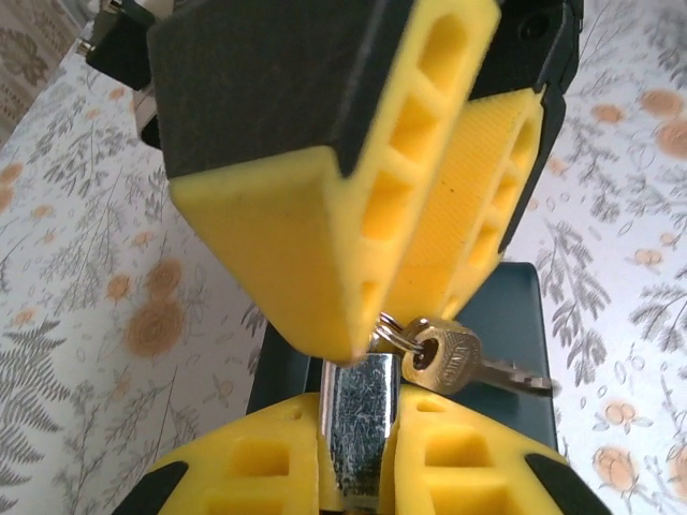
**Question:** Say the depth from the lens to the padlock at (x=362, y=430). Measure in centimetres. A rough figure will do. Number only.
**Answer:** 7

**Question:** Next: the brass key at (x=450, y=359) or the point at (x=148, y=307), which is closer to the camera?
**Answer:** brass key at (x=450, y=359)

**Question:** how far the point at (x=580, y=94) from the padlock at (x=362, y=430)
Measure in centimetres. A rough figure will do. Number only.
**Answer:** 36

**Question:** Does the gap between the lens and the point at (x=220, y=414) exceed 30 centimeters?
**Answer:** no

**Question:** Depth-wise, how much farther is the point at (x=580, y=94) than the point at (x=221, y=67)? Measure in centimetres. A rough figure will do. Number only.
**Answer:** 27

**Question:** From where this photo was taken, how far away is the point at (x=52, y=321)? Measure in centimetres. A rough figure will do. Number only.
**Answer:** 32

